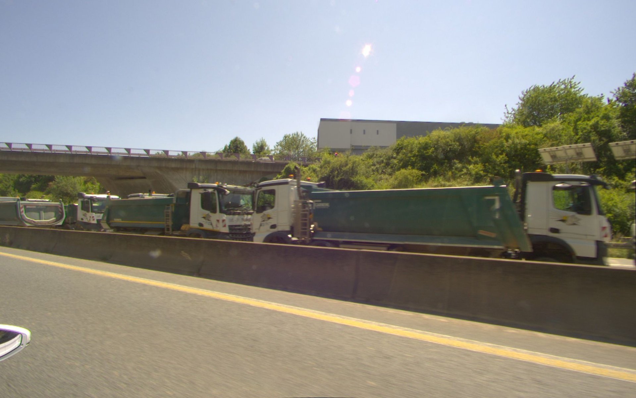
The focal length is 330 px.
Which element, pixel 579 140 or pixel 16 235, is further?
pixel 579 140

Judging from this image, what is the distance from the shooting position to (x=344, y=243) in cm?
1077

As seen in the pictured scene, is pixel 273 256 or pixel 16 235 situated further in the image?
pixel 16 235

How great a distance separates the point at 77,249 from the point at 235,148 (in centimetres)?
5419

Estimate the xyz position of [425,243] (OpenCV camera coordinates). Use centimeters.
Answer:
(283, 99, 862)

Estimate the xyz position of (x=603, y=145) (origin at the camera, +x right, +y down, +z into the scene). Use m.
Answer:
(23.65, -4.74, 27.02)

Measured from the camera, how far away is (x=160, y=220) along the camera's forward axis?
14462mm

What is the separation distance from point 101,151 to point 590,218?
49988 millimetres

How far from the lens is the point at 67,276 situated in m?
7.35

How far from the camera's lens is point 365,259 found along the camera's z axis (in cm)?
563

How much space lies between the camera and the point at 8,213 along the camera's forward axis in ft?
73.6

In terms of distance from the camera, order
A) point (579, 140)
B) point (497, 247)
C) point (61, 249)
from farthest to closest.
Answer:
1. point (579, 140)
2. point (61, 249)
3. point (497, 247)

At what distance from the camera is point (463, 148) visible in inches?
1407

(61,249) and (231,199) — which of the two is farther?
(231,199)

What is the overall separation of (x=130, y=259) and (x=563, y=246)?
1254cm

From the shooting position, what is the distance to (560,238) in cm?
943

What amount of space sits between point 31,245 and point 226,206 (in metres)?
7.58

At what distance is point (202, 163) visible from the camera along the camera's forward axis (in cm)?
4364

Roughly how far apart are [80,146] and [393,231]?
157 ft

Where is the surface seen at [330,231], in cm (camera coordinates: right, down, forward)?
(38, 82, 1046)

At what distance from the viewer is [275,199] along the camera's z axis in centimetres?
1137

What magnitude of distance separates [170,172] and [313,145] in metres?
26.1

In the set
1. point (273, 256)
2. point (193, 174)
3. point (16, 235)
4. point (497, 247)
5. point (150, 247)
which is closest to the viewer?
point (273, 256)
